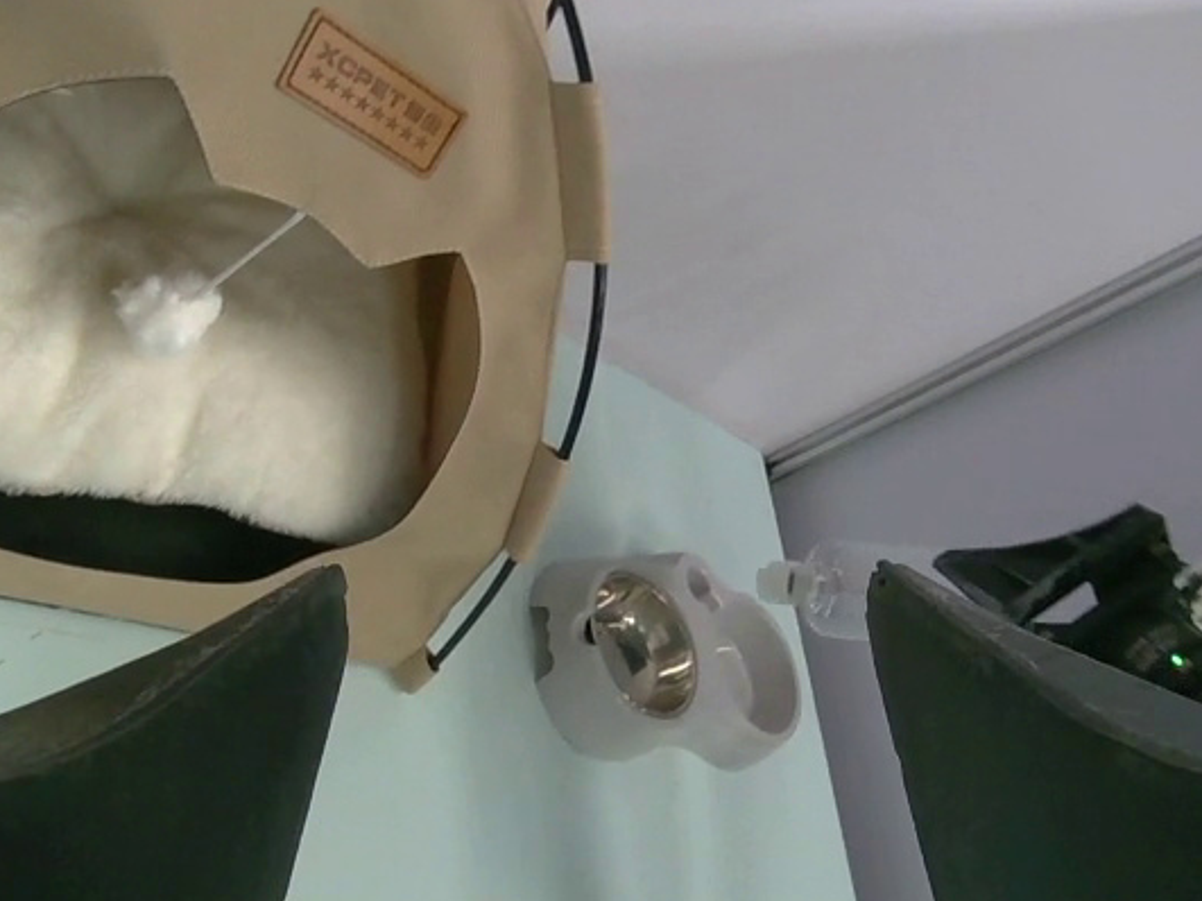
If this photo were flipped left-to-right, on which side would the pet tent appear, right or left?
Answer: right
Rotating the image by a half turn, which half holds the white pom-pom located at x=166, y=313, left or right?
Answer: right
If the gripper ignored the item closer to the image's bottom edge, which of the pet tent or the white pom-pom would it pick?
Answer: the pet tent
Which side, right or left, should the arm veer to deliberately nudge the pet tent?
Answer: left
